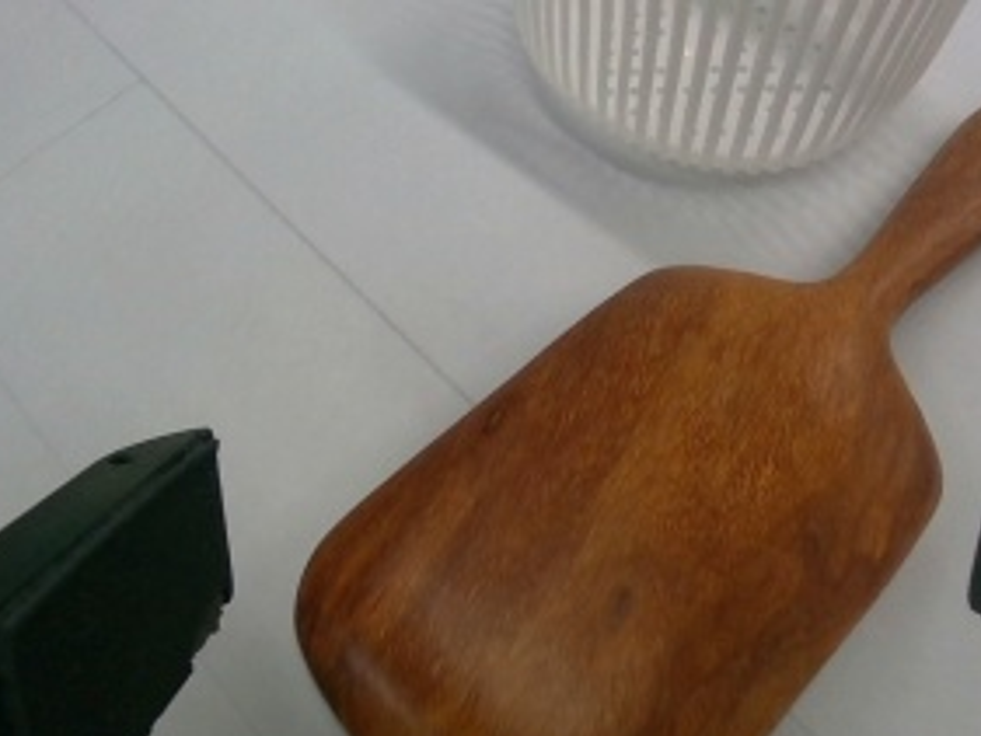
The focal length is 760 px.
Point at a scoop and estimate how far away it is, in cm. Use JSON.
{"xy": [644, 559], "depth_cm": 13.6}
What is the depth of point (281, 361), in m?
0.213
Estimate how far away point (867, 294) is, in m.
0.174
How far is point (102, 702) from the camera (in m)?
0.067
